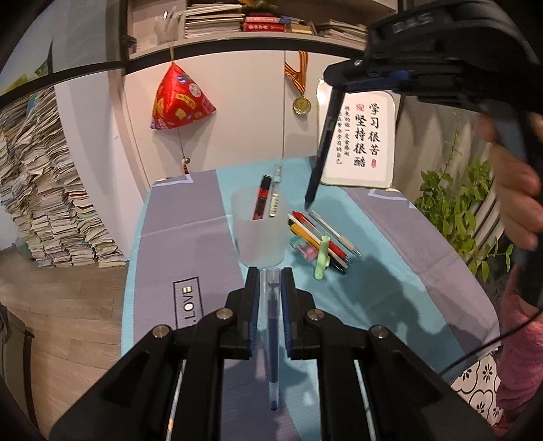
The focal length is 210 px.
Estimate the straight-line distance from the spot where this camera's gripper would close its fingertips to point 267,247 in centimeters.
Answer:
13.4

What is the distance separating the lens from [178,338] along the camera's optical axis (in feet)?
0.22

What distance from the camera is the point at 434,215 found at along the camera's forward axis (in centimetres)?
55.5

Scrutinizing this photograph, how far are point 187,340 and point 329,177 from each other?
436mm

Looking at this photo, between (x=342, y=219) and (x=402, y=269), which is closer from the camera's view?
(x=402, y=269)

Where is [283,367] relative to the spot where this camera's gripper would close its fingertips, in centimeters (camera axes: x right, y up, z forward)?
(1.2, -12.6, 5.8)

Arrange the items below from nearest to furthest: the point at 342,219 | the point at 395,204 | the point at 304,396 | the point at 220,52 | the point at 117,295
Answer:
1. the point at 304,396
2. the point at 342,219
3. the point at 395,204
4. the point at 220,52
5. the point at 117,295

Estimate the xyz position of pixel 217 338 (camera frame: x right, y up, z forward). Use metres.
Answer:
(-0.020, -0.042, 0.065)

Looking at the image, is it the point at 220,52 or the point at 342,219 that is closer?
the point at 342,219

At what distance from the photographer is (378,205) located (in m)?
0.40

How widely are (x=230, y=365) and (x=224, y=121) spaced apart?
66.3cm

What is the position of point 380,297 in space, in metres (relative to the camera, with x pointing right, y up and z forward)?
(0.150, -0.107, 0.250)

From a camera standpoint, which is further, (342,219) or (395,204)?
(395,204)

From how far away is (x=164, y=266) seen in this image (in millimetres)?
288

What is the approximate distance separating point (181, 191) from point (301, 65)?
1.785 ft

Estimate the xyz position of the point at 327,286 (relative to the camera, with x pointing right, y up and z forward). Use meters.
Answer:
(0.075, -0.090, 0.269)

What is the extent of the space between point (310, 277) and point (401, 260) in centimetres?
16.5

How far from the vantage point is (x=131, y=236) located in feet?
2.41

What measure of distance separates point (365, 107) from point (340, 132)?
0.09 metres

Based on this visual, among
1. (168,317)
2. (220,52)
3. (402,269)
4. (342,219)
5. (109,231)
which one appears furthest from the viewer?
(109,231)

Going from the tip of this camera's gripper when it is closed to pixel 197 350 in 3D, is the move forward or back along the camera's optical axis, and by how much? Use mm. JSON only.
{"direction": "back", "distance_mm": 74}

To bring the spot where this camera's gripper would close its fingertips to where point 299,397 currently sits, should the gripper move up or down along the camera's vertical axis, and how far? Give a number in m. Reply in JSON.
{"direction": "down", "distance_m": 0.152}

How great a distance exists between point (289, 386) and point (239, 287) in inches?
5.78

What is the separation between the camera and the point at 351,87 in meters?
0.12

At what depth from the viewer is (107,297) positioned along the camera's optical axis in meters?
0.72

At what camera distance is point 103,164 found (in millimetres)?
509

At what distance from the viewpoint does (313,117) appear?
0.68 meters
